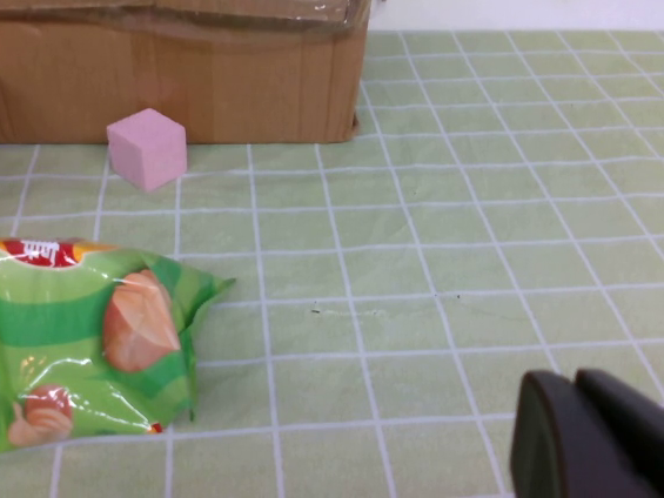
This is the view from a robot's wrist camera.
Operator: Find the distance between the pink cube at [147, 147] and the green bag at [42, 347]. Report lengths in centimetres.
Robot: approx. 18.2 cm
